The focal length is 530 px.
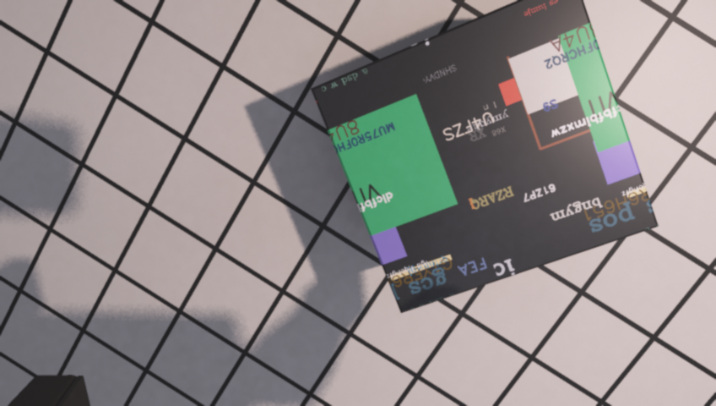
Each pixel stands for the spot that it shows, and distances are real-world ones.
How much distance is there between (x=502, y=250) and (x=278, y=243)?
0.377 feet

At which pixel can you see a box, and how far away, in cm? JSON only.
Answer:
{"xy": [486, 150], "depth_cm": 16.2}

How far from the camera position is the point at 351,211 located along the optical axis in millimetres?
240

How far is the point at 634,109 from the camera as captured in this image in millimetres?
219

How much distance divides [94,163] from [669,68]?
254mm

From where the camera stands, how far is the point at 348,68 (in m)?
0.230

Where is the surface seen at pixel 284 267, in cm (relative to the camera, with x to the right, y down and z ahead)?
(-3.4, 3.0, 24.9)

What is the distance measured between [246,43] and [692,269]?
0.214m

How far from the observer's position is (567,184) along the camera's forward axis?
0.161 m

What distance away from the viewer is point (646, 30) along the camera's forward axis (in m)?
0.214

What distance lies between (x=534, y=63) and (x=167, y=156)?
167 millimetres

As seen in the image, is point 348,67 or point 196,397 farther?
point 196,397

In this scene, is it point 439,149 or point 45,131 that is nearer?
point 439,149

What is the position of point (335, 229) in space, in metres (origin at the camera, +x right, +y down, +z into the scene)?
(-0.010, 0.012, 0.243)

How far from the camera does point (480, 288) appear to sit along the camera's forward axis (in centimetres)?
24.0

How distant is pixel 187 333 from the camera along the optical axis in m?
0.260

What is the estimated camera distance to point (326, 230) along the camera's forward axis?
24.3 centimetres

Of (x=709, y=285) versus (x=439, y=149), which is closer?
(x=439, y=149)
